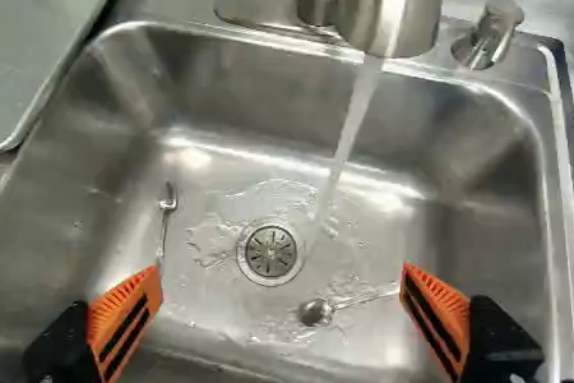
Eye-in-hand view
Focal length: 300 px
Q1. Please provide the camera-relative position of the drain as an (x, y, z) triple in cm, using the convention x forward, y left, z up.
A1. (50.7, 1.6, -7.2)

